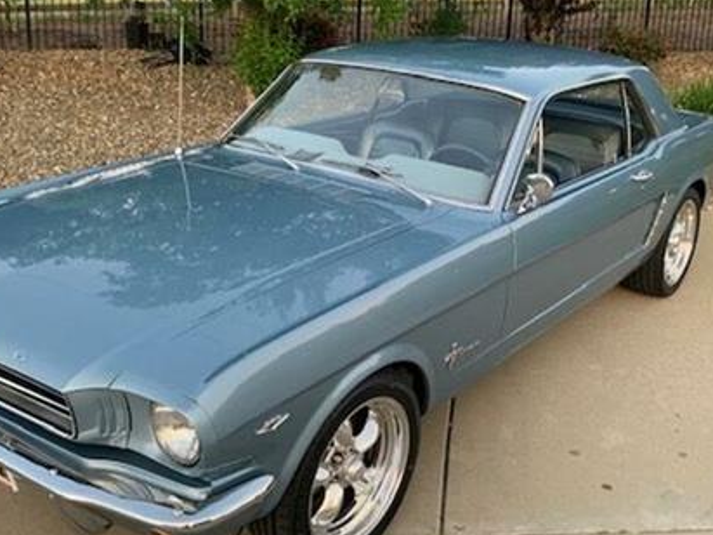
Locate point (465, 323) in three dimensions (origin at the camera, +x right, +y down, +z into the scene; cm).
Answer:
(38, 20, 319)

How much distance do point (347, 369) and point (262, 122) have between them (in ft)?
6.22

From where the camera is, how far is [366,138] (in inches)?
151

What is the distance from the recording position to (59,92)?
953 centimetres

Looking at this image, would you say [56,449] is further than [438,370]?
No

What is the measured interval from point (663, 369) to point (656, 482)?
3.23 feet

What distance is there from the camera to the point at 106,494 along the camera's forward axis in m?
2.39

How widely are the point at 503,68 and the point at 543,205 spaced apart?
0.79 meters

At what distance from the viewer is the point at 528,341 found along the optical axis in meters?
3.73

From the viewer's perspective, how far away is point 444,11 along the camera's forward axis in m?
12.6

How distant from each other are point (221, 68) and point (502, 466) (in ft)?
28.4

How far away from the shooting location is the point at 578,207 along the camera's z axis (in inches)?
148

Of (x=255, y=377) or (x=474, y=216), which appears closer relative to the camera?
(x=255, y=377)

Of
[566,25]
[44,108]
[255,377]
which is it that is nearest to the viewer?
[255,377]

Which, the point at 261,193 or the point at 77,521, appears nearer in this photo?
the point at 77,521

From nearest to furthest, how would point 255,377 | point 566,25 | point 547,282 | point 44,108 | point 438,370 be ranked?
point 255,377 → point 438,370 → point 547,282 → point 44,108 → point 566,25

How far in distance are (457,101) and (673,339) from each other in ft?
5.88

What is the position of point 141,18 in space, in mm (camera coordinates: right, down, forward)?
(-2959, -3424, 12208)

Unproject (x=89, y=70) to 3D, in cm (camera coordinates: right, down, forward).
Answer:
(-318, -234, 1059)

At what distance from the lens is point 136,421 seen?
235 centimetres

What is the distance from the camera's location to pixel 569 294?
3.93m

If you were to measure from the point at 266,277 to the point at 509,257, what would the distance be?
100 centimetres

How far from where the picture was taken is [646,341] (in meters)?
4.59
